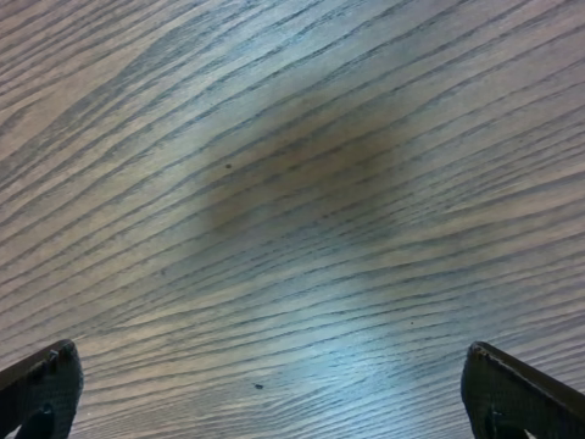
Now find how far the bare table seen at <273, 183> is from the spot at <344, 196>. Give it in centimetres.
3.3 centimetres

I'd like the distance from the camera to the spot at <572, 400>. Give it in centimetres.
6.8 centimetres

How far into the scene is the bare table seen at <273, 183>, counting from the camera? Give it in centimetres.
18.2 centimetres

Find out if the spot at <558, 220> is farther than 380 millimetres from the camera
no

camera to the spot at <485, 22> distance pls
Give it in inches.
6.2 inches

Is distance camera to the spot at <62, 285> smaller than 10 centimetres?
no

